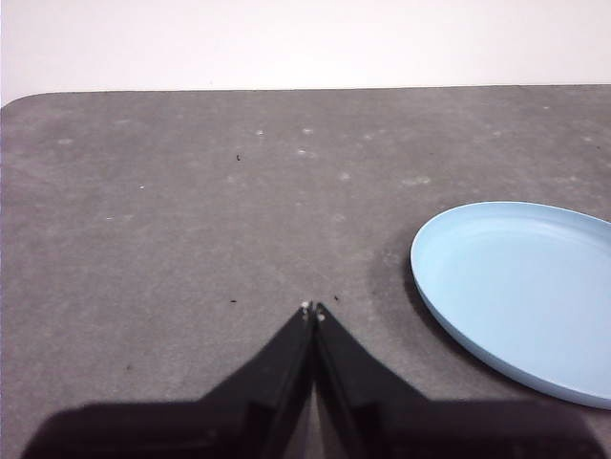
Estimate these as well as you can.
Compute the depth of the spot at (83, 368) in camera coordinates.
25.5cm

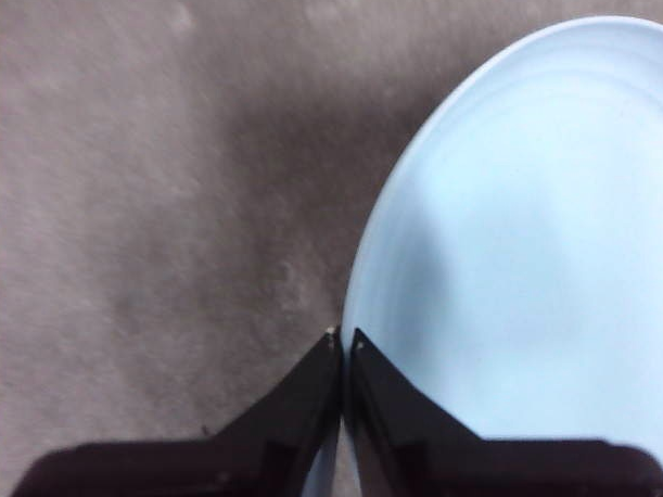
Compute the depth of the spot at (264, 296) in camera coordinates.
22.9cm

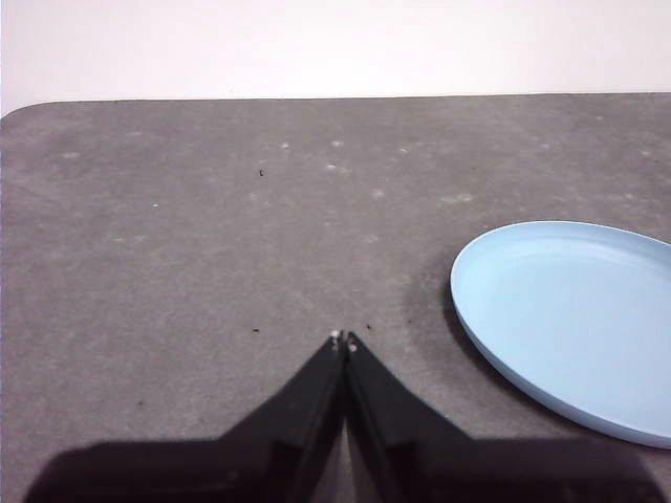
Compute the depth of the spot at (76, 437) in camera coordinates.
23.7cm

